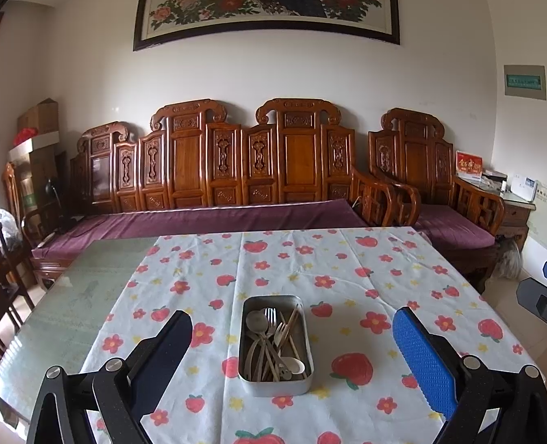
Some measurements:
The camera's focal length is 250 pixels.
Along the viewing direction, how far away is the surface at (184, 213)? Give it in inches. Somewhere near 56.0 inches.
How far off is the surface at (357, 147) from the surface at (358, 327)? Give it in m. Roughly 1.321 meters in a straight line.
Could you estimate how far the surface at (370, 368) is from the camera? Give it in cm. Around 37.5 centimeters.
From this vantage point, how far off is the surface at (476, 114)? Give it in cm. 137.5 centimeters or so.
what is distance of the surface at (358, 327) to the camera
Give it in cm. 47.6 centimeters.
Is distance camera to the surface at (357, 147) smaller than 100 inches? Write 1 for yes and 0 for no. 1
